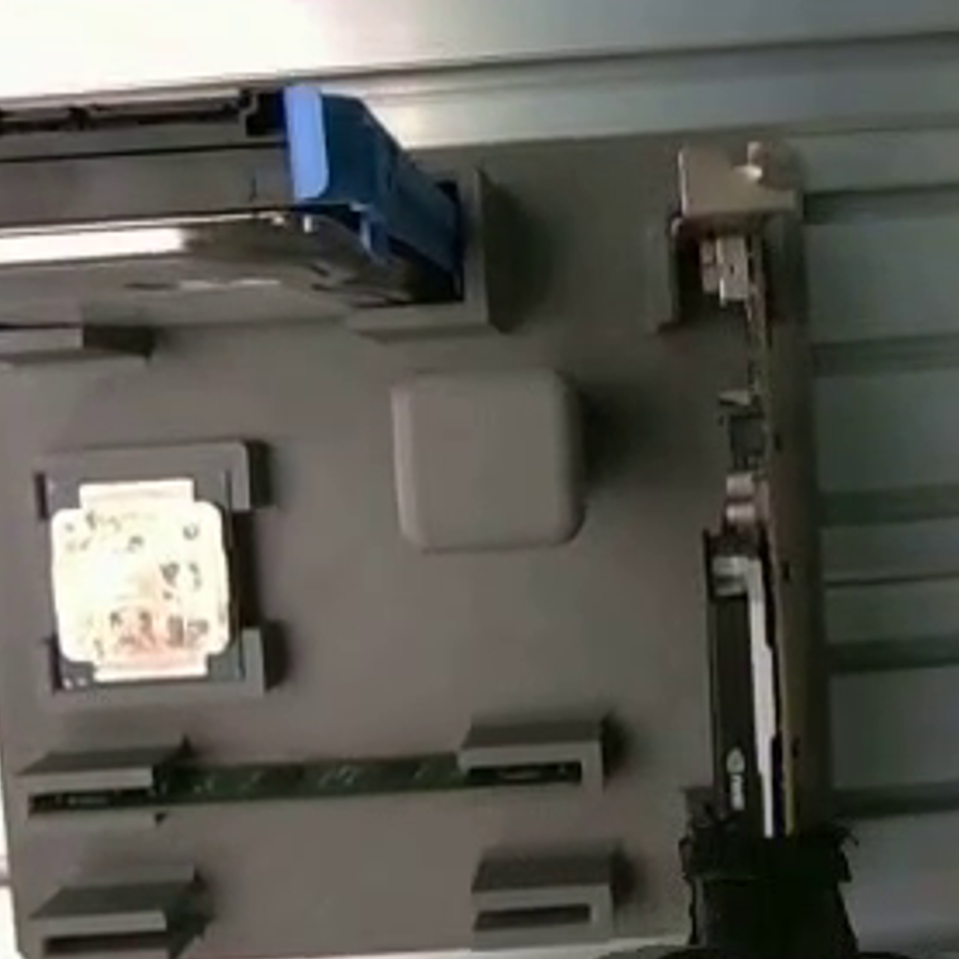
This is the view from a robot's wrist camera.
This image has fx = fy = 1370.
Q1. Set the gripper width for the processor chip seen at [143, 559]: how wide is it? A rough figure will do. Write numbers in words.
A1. Forty-four millimetres.

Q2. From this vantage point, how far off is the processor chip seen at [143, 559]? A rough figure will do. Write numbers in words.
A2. Three hundred thirty-nine millimetres.

